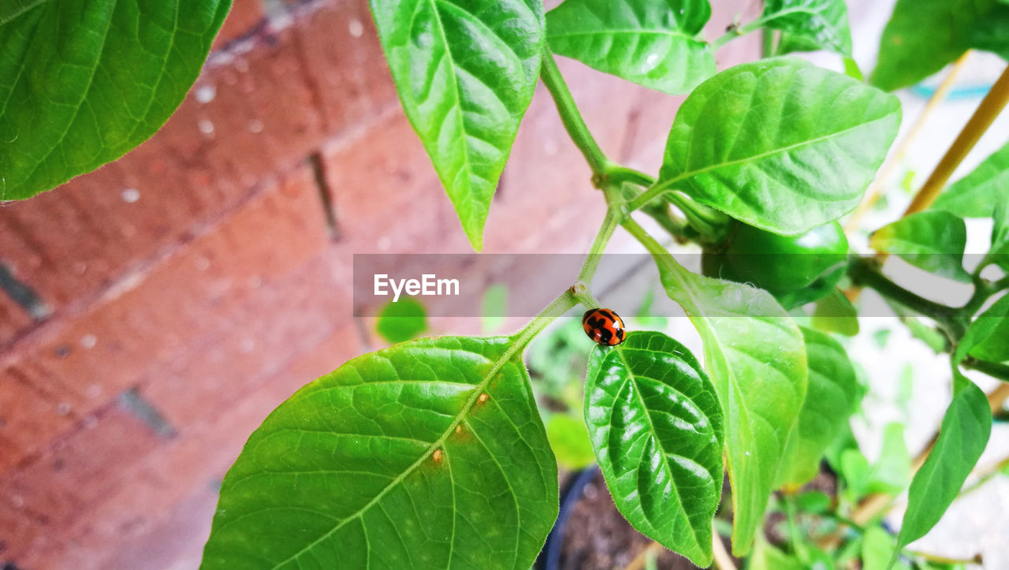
[request] Identify the one closer to the camera: the green stem at (x=572, y=116) or the point at (x=240, y=71).
[reply] The green stem at (x=572, y=116).
[request] Identify the one closer to the camera: the point at (x=448, y=452) or the point at (x=997, y=29).
[reply] The point at (x=448, y=452).
[request] How far away from the viewer does the leaf midrib at (x=422, y=455) sit in centimetres? Don't use digits.
[reply] Nine centimetres.
[request] Could you estimate how far the point at (x=414, y=47) is from the camera in centimetres? Don't use digits.
[reply] Eight centimetres.
